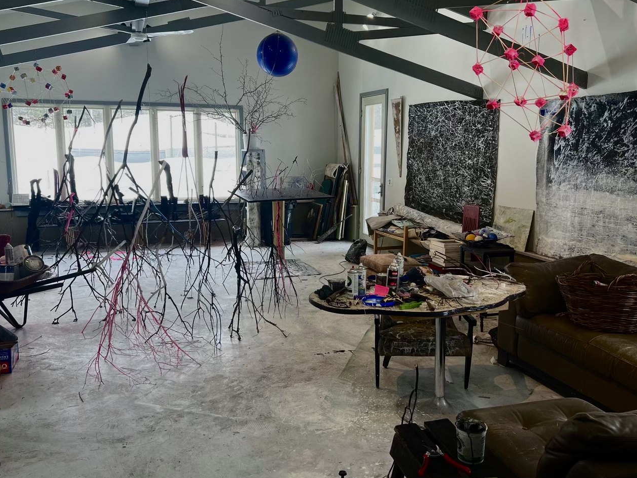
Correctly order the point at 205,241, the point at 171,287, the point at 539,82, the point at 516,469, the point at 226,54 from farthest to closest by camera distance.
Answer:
1. the point at 226,54
2. the point at 171,287
3. the point at 539,82
4. the point at 205,241
5. the point at 516,469

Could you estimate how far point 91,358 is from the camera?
14.0ft

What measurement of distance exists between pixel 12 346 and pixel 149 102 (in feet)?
17.8

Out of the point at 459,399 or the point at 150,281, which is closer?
the point at 459,399

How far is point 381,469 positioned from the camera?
9.23ft

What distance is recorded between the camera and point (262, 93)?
894 centimetres

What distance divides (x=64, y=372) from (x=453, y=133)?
15.2 ft

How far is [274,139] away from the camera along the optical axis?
361 inches

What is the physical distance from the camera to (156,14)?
18.8 feet

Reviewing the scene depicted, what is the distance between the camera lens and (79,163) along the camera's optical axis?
855cm

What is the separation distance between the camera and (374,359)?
13.8 feet

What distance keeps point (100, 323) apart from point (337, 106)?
5.63 meters

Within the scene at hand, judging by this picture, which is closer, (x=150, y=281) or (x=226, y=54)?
(x=150, y=281)

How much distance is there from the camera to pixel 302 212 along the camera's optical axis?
9.42 metres

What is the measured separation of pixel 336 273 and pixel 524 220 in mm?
2429

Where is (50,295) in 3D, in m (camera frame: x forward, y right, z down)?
(6.01, -2.88, 0.60)

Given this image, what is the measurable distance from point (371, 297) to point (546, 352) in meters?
1.25

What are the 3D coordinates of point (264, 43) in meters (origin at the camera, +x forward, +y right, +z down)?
(5.77, -0.56, -2.04)

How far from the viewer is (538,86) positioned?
5.09 metres

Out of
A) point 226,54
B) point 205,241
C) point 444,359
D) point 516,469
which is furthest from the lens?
point 226,54

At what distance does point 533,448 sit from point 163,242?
7.94 metres

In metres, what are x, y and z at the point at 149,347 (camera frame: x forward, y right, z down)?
(4.52, -1.36, 0.87)

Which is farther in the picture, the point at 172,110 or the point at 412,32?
the point at 172,110
